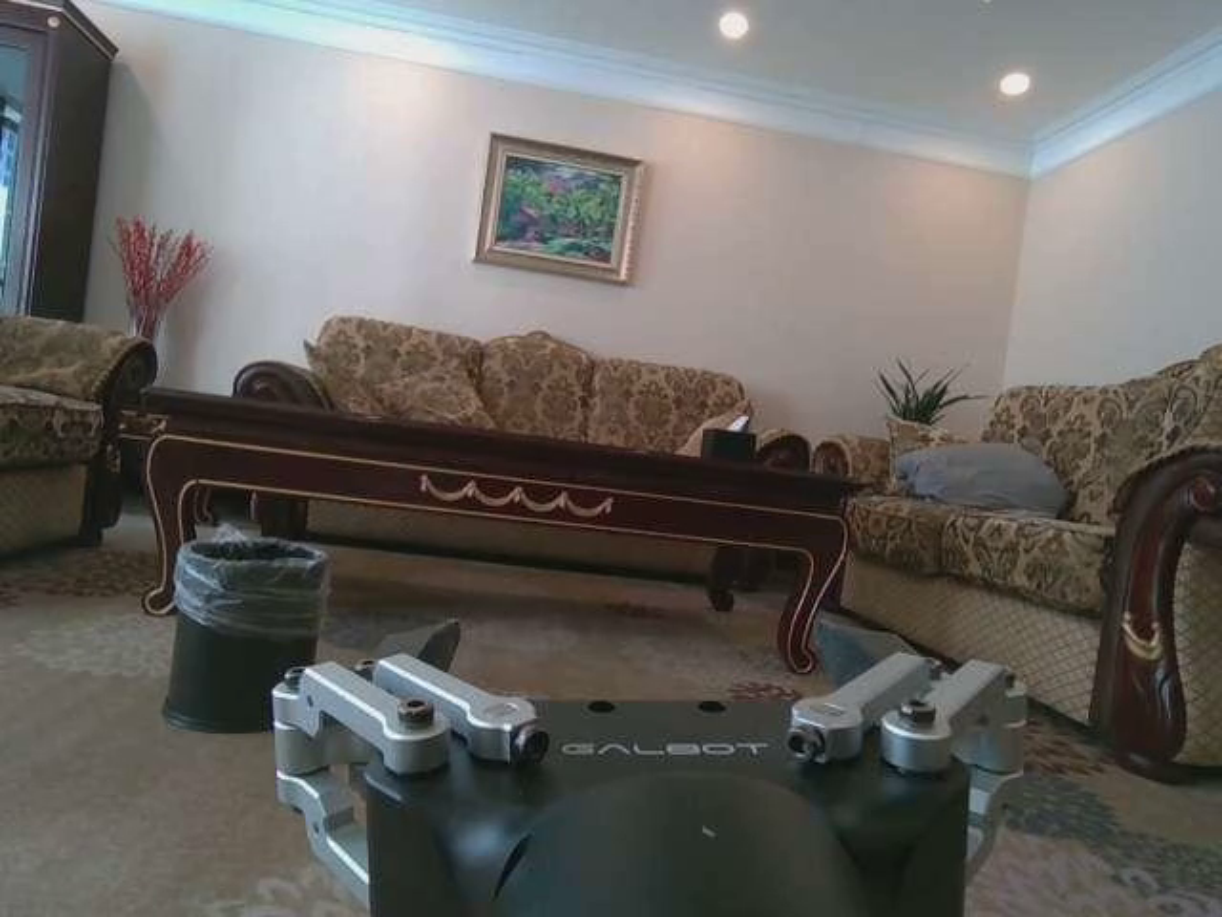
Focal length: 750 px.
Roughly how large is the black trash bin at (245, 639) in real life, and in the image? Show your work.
Actual size ≈ 32.9 cm
Opposite edges: (237, 732), (255, 540)
Apparent size = √((255 - 237)² + (732 - 540)²) = 193 px
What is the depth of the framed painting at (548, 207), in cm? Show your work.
Actual size ≈ 78.2 cm
Opposite edges: (484, 197), (637, 221)
Apparent size = √((637 - 484)² + (221 - 197)²) = 155 px
Distance = focal length × actual size / apparent size = 750 × 78.2 / 155 = 378.4 cm
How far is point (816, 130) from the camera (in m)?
3.969
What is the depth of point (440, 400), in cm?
324.6
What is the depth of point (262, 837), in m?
0.862
